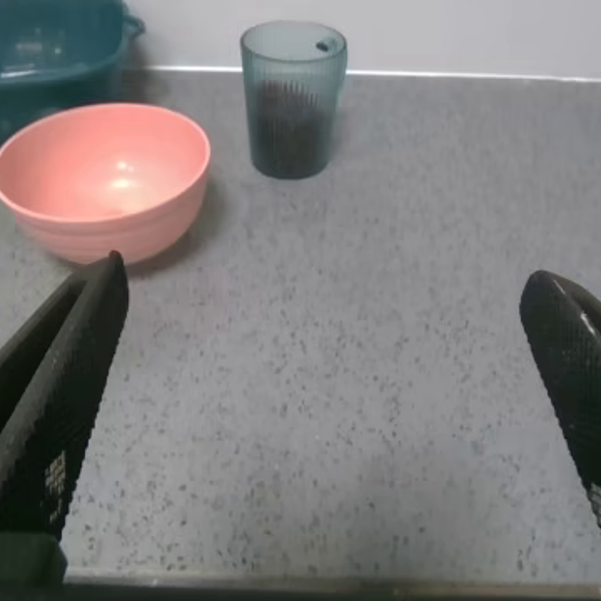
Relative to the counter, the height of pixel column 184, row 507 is 0 in.
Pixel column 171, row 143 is 2 in above the counter.
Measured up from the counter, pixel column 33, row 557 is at 8 in.
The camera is 11 in above the counter.
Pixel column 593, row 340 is 8 in above the counter.
